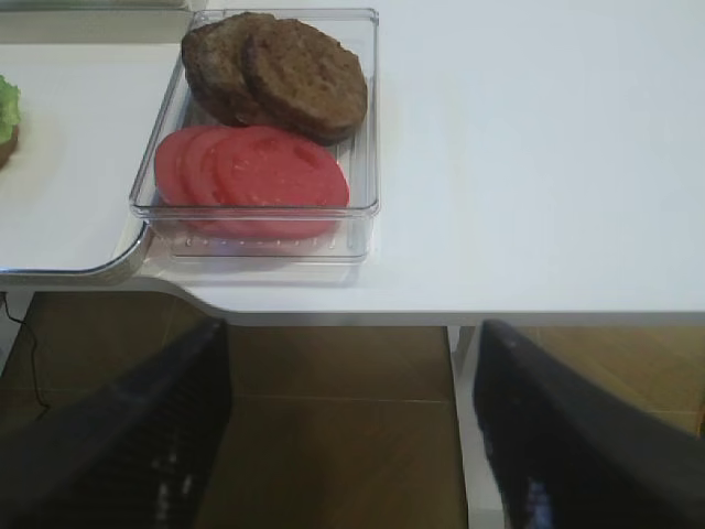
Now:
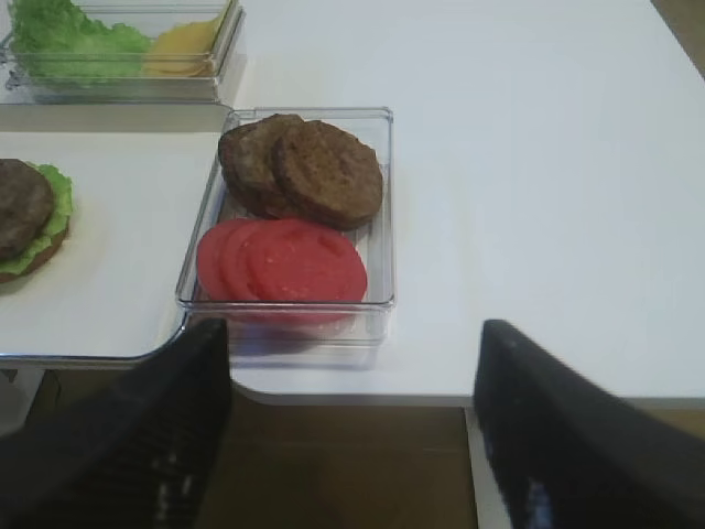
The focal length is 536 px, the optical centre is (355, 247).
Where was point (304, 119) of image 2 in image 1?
[278, 17]
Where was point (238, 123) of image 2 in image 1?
[204, 23]
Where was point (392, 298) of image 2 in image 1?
[376, 202]
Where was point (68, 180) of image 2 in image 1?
[15, 88]
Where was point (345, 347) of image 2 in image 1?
[324, 264]
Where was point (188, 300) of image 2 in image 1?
[145, 206]
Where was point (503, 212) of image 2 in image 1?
[498, 126]
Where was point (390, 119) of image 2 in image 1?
[375, 21]
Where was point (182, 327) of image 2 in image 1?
[140, 238]
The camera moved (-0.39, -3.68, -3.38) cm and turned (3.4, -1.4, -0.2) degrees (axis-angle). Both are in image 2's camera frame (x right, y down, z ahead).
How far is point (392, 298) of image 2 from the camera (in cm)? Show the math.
Match in image 1: (376, 202)
Lens distortion: small
With the camera's turn undone = (376, 202) rotated by (-3.4, 1.4, 0.2) degrees = (389, 234)
Disparity in y = 234 − 298 = -64 px
Pixels from centre = 234 − 247 = -13 px
Depth = (focal length × move down − pixels from centre × move ahead) ÷ disparity = (536 × (-3.68) − (-13) × (-3.38)) ÷ (-64) = (-1972.48 − 43.94) ÷ (-64) = -2016.42 ÷ (-64) = 31.5 cm
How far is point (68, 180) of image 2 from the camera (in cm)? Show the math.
Match in image 1: (15, 88)
Lens distortion: small
With the camera's turn undone = (15, 88) rotated by (-3.4, 1.4, 0.2) degrees = (39, 123)
Disparity in y = 123 − 180 = -57 px
Pixels from centre = 123 − 247 = -124 px
Depth = (focal length × move down − pixels from centre × move ahead) ÷ disparity = (536 × (-3.68) − (-124) × (-3.38)) ÷ (-57) = (-1972.48 − 419.12) ÷ (-57) = -2391.6 ÷ (-57) = 42.0 cm
